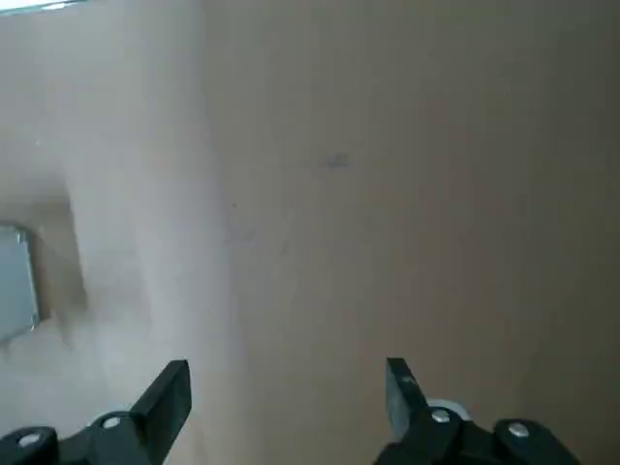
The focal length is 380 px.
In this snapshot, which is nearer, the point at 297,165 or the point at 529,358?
the point at 297,165

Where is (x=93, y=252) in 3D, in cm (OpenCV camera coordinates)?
(-33.0, 2.8, 56.5)

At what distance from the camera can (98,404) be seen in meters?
0.603

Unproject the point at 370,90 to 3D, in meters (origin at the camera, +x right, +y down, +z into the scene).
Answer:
(0.082, -0.199, 0.518)

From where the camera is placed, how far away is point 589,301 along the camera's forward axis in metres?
0.556

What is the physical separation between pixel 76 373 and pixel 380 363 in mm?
485

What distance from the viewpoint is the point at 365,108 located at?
52.1 centimetres

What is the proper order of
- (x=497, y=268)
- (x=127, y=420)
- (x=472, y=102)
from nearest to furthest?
(x=127, y=420), (x=472, y=102), (x=497, y=268)

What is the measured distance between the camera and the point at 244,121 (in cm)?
52.9

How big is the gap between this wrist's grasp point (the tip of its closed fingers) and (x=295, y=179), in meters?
0.407

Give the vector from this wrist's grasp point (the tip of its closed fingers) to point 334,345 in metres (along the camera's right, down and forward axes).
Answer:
(0.045, 0.117, 0.421)

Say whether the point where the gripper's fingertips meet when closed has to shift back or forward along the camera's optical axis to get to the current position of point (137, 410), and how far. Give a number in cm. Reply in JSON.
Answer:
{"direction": "back", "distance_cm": 4.7}

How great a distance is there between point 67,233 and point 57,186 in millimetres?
72

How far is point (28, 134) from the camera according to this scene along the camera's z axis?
0.541m

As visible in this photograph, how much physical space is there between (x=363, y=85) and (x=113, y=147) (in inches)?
14.48

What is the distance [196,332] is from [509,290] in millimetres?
479

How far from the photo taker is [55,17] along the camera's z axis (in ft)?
1.688

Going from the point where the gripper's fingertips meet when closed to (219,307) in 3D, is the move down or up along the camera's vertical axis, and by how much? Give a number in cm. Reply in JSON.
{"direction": "down", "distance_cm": 5.8}

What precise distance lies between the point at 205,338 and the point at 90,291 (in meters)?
0.192

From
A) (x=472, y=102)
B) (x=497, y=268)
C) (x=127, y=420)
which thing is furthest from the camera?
(x=497, y=268)

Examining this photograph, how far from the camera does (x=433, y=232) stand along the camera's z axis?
1.793 ft

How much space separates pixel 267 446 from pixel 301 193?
413 millimetres

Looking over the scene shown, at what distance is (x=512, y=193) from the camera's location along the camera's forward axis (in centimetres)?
53.5

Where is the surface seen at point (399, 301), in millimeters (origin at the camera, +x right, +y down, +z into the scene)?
(133, 102, 564)

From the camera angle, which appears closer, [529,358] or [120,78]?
[120,78]

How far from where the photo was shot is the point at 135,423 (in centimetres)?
10.5

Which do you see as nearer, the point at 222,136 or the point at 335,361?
the point at 222,136
